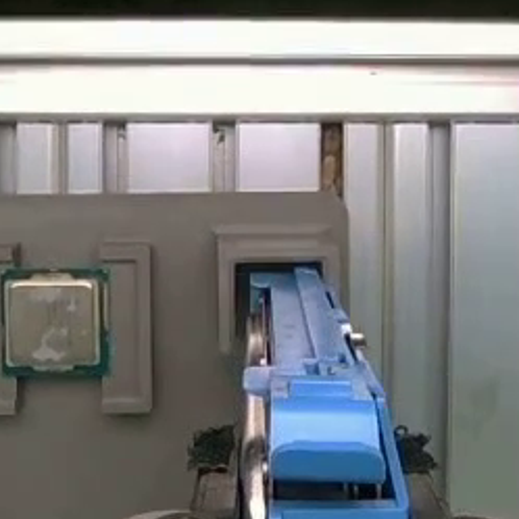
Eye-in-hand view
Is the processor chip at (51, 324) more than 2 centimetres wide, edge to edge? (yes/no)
yes
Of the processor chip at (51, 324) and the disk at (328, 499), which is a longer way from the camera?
I think the processor chip.
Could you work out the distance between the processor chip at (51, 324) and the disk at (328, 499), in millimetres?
176 millimetres
